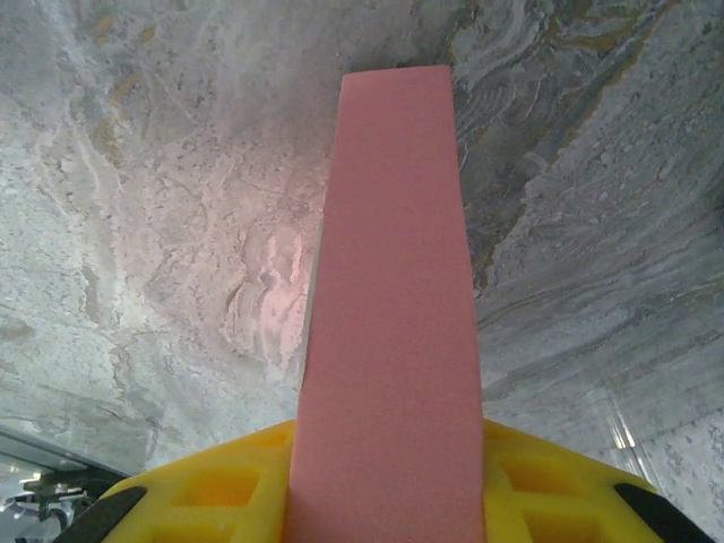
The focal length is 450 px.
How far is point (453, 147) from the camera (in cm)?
9.0
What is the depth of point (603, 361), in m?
0.35
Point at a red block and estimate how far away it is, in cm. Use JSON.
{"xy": [388, 455], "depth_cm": 6.4}
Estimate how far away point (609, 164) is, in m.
0.16
